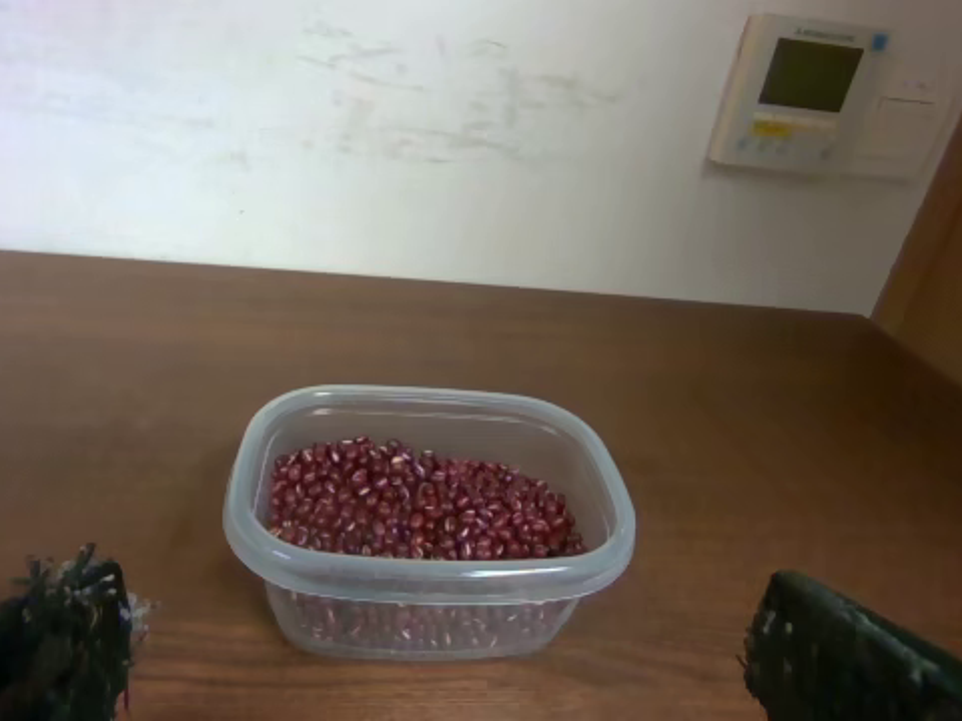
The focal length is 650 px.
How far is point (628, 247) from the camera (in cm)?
62.9
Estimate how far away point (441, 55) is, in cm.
53.0
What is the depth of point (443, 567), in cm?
22.5
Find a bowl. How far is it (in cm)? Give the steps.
Pixel: (363, 607)
Opposite edges: (225, 523), (634, 523)
Apparent size = 634 - 225 = 409 px
Actual size ≈ 15.4 cm
Distance = focal length * actual size / apparent size = 650 * 15.4 / 409 = 24.5 cm
